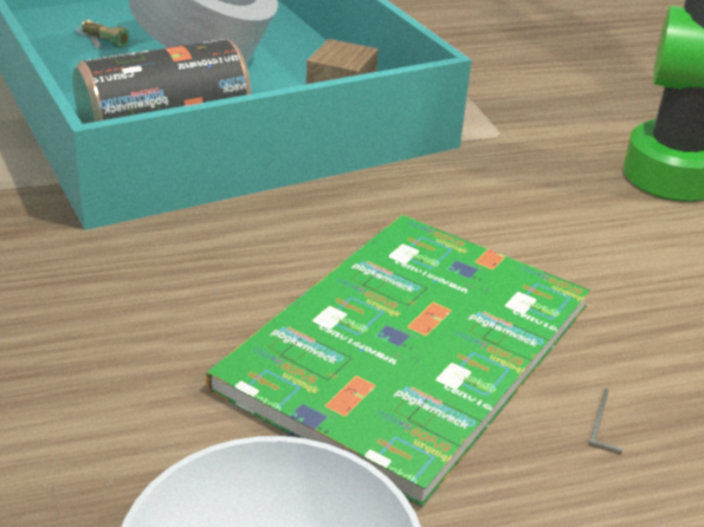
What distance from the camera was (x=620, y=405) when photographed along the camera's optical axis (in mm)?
568

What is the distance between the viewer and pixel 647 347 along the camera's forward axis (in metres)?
0.611

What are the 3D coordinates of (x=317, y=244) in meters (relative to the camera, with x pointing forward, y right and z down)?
(0.682, -0.023, -0.013)

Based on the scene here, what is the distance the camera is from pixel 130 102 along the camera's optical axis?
730 millimetres

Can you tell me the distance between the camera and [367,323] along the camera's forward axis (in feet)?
1.948

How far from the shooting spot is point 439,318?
60.1 cm

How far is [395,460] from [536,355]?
0.392ft

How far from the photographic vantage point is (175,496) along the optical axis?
1.526 ft

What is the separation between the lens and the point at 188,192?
2.303 feet

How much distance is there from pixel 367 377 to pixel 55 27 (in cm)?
56.0

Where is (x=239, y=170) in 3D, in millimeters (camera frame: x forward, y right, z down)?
(713, -79, -65)

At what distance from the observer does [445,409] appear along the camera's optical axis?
538 mm

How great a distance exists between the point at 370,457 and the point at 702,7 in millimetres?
400

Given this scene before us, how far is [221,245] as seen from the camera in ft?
2.212

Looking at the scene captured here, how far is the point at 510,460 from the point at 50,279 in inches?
12.00

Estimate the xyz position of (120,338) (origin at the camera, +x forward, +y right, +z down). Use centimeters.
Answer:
(59.1, -13.5, 4.4)
